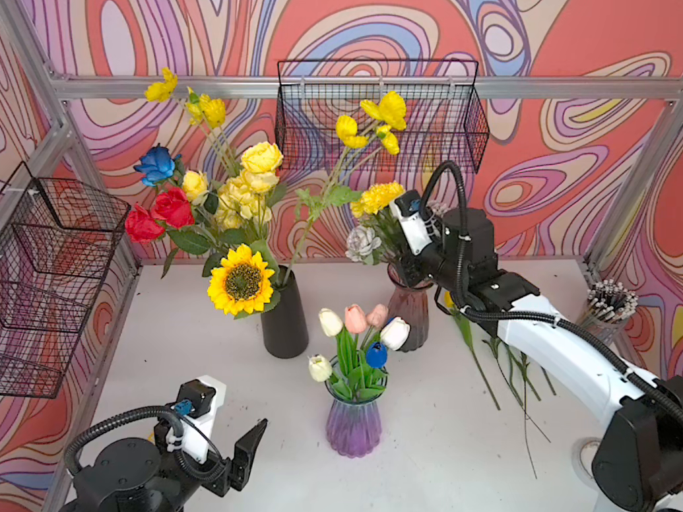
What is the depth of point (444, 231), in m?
0.640
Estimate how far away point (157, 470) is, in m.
0.444
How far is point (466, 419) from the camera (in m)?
0.953
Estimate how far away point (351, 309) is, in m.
0.729
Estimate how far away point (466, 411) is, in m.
0.963
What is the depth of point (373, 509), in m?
0.847
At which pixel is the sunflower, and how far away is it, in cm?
(239, 286), 66.7 cm
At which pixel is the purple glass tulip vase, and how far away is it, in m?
(352, 431), 0.965 m
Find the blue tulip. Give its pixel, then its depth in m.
(378, 353), 0.676 m
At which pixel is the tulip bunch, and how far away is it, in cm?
(363, 340), 77.8 cm
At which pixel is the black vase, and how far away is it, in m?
(285, 324), 0.986 m
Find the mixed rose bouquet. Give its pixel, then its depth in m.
(196, 216), 0.708 m
